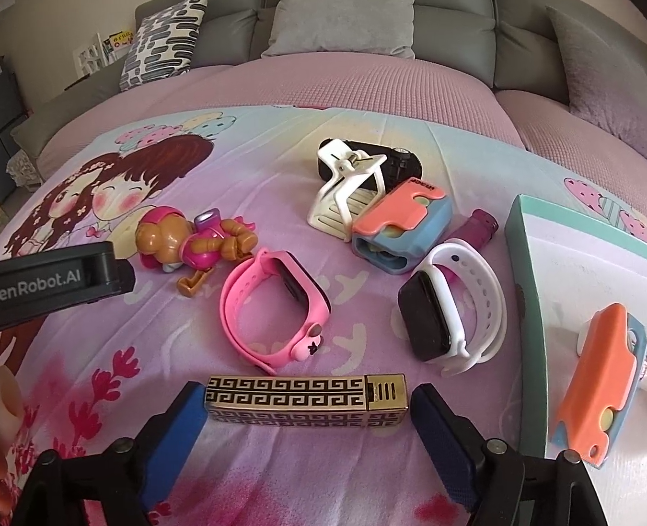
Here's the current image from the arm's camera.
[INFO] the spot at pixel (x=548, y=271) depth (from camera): 15 centimetres
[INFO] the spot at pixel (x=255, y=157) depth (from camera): 25 centimetres
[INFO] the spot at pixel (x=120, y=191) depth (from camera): 24 centimetres
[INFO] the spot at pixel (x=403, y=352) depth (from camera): 13 centimetres
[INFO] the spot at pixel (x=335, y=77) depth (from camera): 43 centimetres
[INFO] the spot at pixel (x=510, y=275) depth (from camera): 15 centimetres
